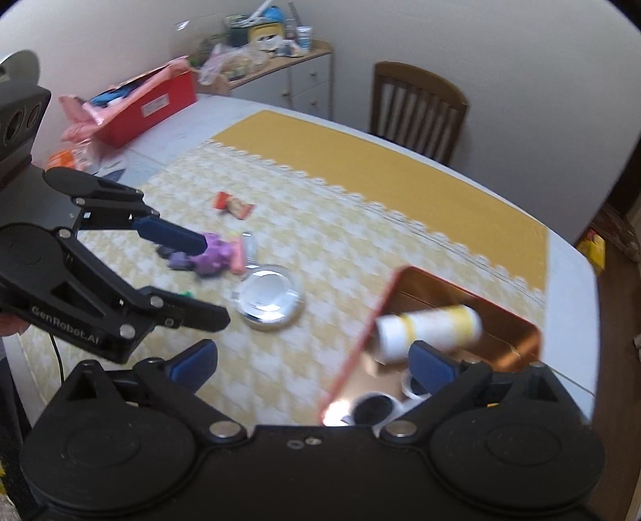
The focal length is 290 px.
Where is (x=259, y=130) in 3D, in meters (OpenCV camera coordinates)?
(-0.116, -0.300, 0.567)

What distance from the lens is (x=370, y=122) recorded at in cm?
115.1

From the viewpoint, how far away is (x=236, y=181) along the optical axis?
1.526ft

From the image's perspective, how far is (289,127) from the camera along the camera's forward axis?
22.49 inches

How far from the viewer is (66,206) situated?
0.13 metres

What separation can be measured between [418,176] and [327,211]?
0.611 ft

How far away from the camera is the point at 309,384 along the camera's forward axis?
0.921ft

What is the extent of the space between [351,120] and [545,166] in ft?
2.83

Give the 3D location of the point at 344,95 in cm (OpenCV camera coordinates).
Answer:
(13.4, -78.5, 114.7)

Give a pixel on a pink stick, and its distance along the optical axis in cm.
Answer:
(238, 256), 35.3 cm

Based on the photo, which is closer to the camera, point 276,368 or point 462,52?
point 276,368

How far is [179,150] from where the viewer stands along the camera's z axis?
540 mm

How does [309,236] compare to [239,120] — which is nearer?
[309,236]

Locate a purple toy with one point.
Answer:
(210, 256)

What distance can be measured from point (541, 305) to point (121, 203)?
1.595ft

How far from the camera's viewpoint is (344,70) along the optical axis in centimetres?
104.9

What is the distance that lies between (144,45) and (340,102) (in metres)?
0.87

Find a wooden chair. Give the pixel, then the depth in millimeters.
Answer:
[416, 108], 970 millimeters

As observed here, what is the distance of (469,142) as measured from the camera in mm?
974

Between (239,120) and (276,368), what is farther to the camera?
(239,120)

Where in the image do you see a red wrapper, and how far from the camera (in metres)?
(234, 204), 0.410 metres
